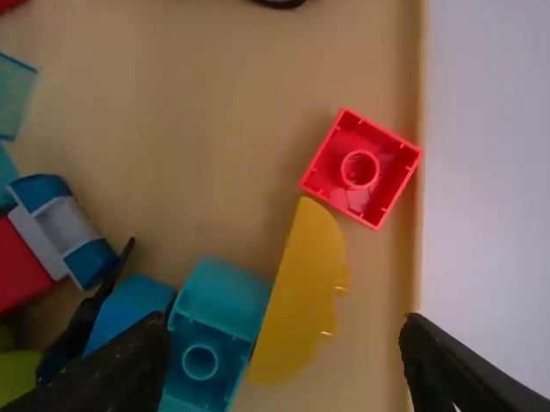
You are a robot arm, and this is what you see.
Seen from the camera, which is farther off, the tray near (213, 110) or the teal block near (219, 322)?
tray
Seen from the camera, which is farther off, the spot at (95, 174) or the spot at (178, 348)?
spot at (95, 174)
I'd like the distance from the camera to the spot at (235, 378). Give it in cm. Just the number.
12.3
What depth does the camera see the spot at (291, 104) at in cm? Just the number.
13.9
